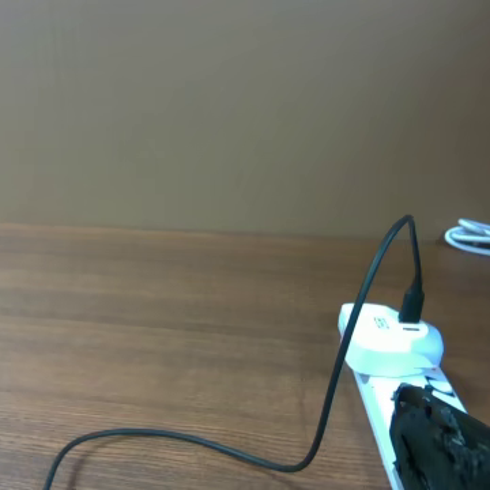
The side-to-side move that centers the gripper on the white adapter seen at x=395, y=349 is 0.16 m to the right.
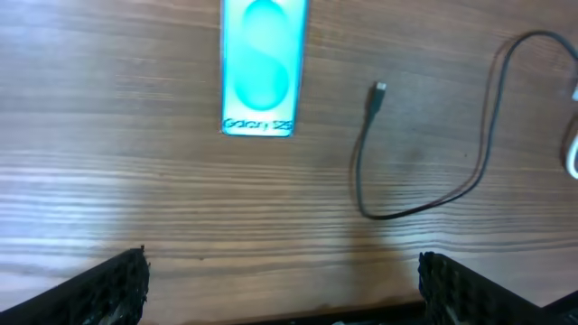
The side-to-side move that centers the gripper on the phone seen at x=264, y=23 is 0.02 m to the left.
